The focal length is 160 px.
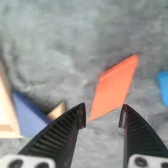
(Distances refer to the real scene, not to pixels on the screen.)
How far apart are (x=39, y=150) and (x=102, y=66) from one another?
0.079 metres

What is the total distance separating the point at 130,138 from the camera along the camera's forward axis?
8.9cm

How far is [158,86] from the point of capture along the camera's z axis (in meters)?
0.139

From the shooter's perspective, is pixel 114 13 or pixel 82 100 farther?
pixel 82 100

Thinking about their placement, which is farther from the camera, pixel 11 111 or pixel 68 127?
pixel 11 111

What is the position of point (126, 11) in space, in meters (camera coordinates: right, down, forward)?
(0.029, -0.050, 0.108)

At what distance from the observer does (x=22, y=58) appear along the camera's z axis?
0.443 ft

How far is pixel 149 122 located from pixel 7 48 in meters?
0.150

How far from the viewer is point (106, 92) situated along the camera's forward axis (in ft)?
0.468

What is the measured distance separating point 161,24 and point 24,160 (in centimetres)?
11.8

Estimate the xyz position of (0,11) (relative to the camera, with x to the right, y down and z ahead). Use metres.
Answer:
(-0.059, -0.052, 0.116)

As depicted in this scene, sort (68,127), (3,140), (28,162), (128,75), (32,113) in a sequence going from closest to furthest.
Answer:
1. (28,162)
2. (68,127)
3. (128,75)
4. (32,113)
5. (3,140)

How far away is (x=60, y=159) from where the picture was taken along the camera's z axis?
7.9 cm

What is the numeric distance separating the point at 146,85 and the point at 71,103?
7.3 centimetres

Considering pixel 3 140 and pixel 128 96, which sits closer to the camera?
pixel 128 96

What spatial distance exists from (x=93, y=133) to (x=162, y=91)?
0.088 meters

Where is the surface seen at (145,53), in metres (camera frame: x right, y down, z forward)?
(0.049, -0.024, 0.123)

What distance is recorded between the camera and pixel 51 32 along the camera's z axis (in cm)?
12.1

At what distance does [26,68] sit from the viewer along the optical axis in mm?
140

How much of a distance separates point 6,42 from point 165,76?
0.426ft

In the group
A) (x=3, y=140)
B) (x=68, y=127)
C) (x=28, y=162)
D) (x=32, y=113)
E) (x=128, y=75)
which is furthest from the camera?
(x=3, y=140)

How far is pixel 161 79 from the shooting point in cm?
12.7

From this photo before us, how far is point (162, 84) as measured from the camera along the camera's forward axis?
0.427 ft
